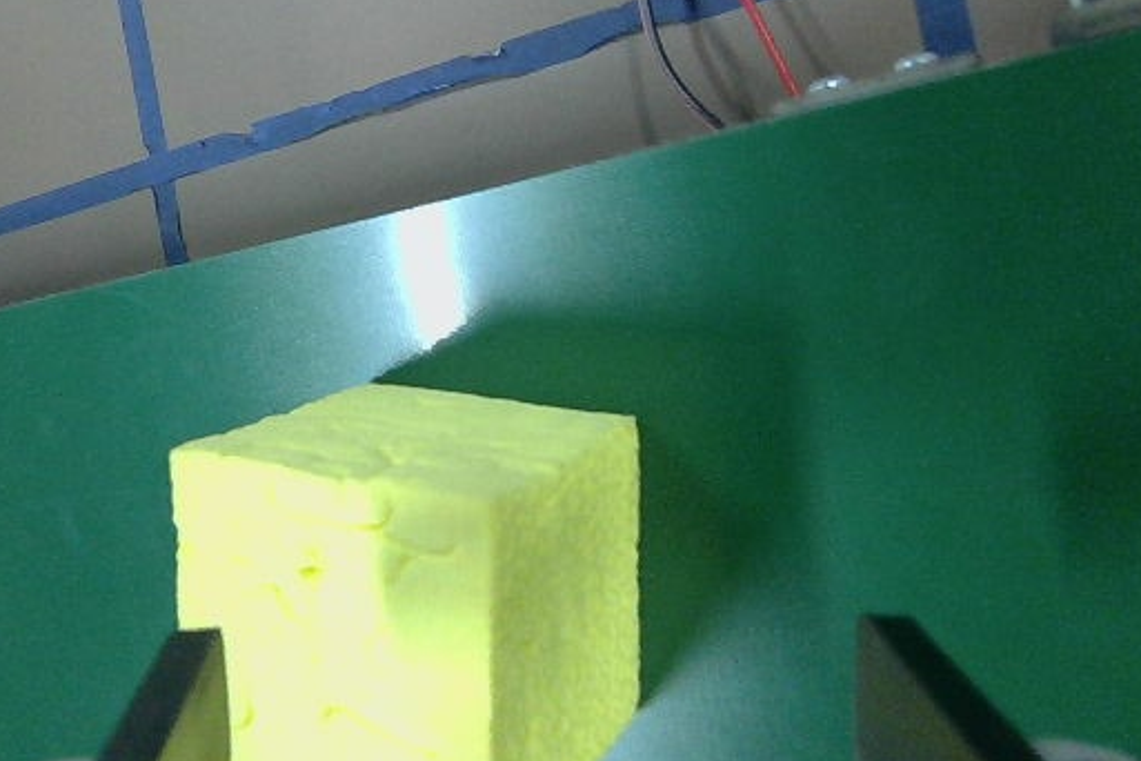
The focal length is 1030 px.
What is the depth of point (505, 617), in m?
0.151
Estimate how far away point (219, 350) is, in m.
0.243
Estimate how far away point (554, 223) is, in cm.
19.8
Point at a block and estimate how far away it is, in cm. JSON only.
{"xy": [410, 604], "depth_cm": 15.4}
